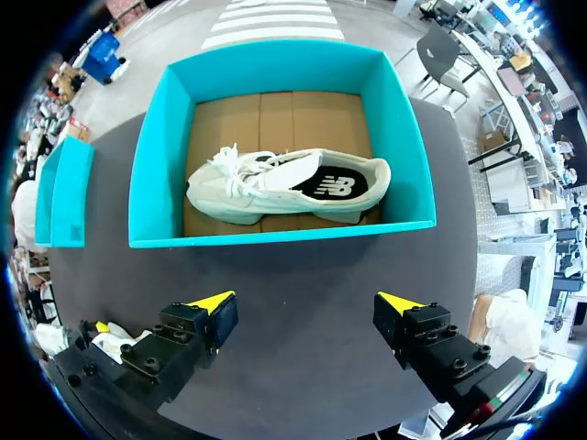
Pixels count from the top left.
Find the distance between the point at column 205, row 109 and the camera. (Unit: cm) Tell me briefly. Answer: The depth of the point at column 205, row 109 is 30.5 cm.
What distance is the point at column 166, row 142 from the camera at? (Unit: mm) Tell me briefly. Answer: The point at column 166, row 142 sits 225 mm from the camera.
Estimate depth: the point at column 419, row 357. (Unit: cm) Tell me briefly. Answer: In camera coordinates, the point at column 419, row 357 has a depth of 5.4 cm.
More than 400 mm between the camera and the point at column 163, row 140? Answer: no
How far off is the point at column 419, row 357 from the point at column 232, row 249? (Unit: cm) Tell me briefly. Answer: The point at column 232, row 249 and the point at column 419, row 357 are 30.3 cm apart.
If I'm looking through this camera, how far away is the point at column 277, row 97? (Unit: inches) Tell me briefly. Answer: The distance between the lens and the point at column 277, row 97 is 12.6 in.
